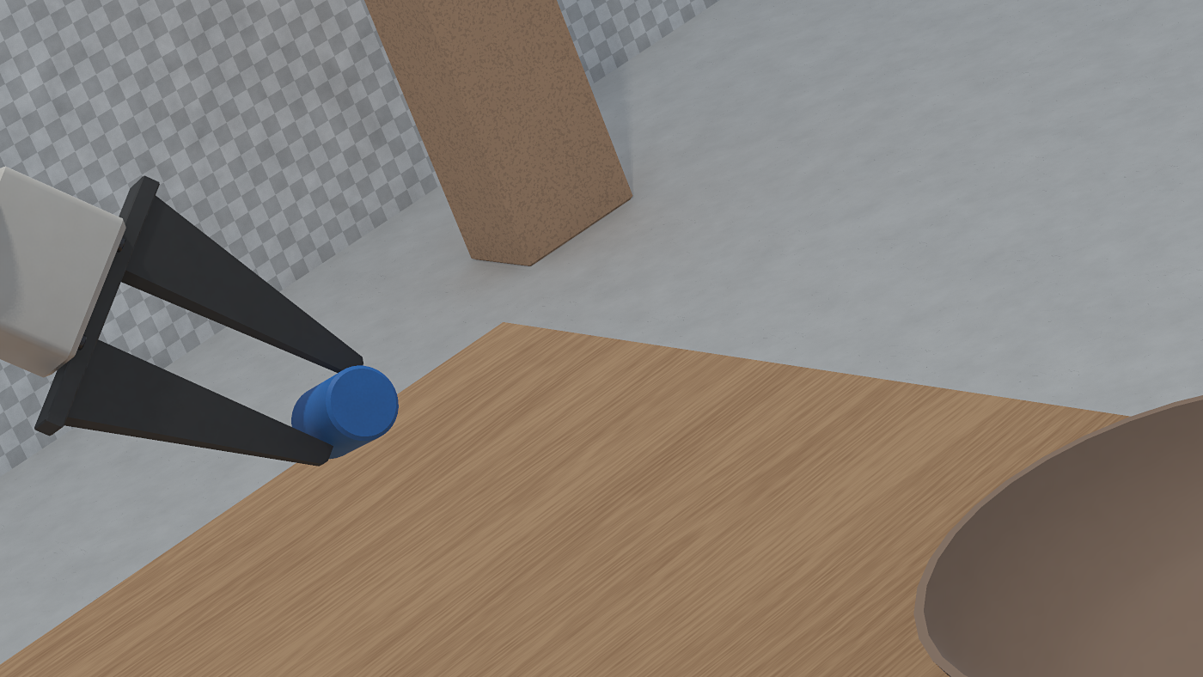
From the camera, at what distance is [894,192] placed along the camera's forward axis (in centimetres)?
384.4

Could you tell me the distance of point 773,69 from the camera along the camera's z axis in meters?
4.43

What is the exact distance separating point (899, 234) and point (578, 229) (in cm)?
55.4

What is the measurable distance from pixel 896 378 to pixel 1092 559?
2420 mm

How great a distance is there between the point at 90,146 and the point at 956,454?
316.6 cm

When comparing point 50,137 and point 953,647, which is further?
point 50,137

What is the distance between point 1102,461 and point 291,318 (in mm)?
261

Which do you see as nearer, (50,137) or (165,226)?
(165,226)

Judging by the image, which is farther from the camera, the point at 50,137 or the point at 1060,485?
the point at 50,137

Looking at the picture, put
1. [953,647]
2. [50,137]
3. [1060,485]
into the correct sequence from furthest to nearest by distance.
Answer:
[50,137], [1060,485], [953,647]

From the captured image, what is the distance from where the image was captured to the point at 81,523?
382.9 centimetres

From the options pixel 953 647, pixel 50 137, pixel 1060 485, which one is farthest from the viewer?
pixel 50 137

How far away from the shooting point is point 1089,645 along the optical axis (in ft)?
3.03

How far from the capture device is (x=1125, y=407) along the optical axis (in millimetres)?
3103

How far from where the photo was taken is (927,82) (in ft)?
13.64

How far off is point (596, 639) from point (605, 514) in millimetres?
94

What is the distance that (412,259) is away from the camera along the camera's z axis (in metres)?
4.26

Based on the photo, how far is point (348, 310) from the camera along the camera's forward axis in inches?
164.15

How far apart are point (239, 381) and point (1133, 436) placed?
318.7 centimetres

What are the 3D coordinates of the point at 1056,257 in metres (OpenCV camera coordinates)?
(0.517, -0.092, 3.492)

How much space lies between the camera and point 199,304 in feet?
3.20

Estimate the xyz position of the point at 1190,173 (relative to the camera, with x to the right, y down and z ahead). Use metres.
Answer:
(0.684, -0.192, 3.569)

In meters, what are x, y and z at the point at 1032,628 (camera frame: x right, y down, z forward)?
(0.130, 0.087, 0.924)
